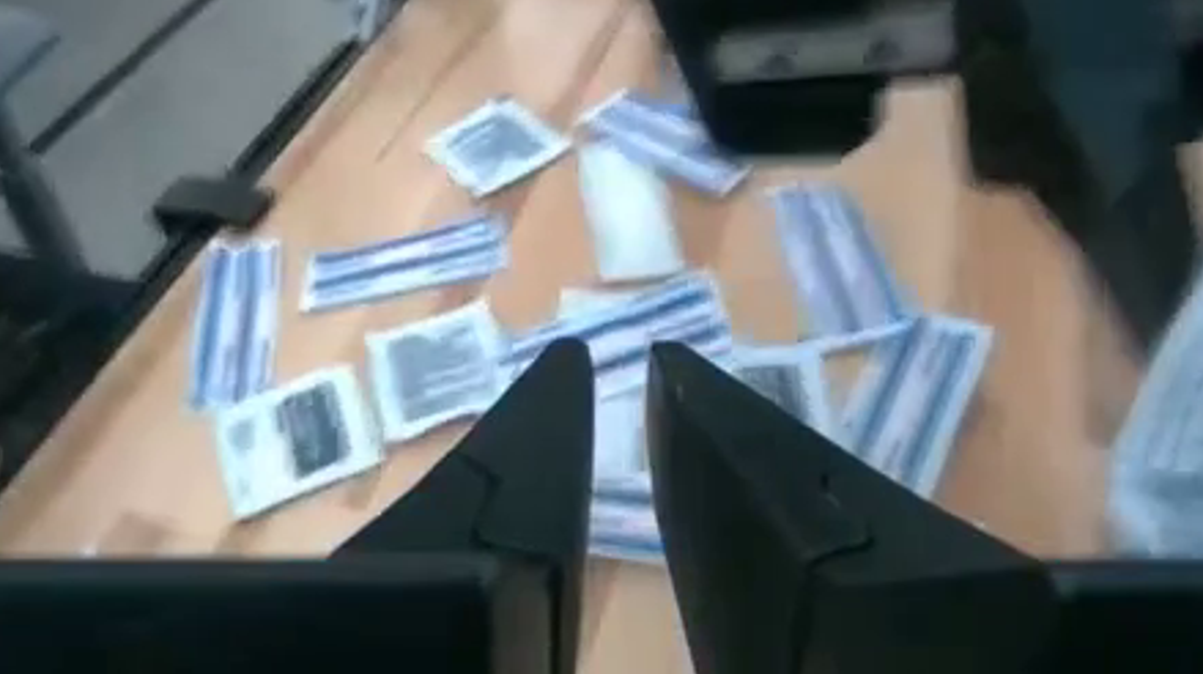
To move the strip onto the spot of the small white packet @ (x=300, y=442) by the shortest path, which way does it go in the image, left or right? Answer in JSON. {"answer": "left"}
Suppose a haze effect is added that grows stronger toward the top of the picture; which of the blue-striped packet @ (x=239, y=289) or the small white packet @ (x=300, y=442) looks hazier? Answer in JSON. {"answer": "the blue-striped packet"}
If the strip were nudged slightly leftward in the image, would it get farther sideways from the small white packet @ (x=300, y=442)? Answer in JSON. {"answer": "no"}
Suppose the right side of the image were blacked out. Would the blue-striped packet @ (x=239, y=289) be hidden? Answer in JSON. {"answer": "no"}
